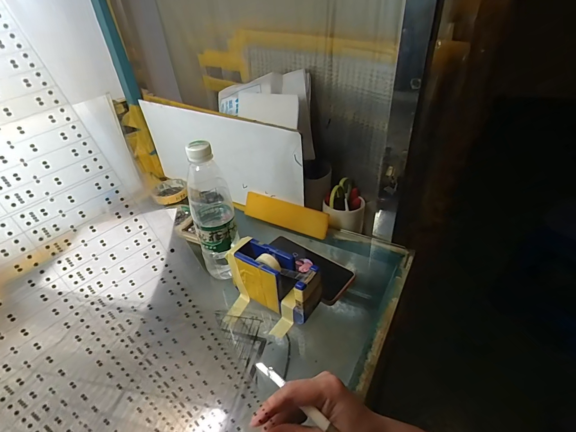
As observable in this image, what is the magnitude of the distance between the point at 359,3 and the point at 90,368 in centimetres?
58.2

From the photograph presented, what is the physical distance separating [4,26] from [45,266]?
14.0cm

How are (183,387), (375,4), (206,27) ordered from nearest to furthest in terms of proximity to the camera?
(183,387)
(375,4)
(206,27)

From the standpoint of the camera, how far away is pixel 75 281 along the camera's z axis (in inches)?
7.71

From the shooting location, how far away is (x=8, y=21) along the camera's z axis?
17.6cm

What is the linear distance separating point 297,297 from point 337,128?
0.38 metres

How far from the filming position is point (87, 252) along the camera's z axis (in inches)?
7.84

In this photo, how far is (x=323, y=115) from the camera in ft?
2.10

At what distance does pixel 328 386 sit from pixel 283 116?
47.8cm

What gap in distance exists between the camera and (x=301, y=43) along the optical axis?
0.59 m

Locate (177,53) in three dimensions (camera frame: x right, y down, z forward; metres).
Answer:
(-0.297, -0.440, 0.832)

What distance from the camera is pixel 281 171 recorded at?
588 millimetres

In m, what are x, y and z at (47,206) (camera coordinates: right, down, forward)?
(-0.147, -0.006, 0.188)

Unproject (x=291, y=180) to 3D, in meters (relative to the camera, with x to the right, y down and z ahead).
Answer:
(0.006, -0.067, 0.587)

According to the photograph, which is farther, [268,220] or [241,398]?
[268,220]

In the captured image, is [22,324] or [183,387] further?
[183,387]

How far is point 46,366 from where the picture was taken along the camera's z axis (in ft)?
0.61

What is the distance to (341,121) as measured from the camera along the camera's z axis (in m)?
0.62

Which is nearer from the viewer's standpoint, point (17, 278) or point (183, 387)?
point (17, 278)

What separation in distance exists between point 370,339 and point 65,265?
371mm

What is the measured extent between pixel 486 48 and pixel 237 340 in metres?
0.87

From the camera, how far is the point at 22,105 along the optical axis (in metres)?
0.18

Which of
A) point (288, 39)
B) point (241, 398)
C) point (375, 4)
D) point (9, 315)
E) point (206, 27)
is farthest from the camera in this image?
point (206, 27)
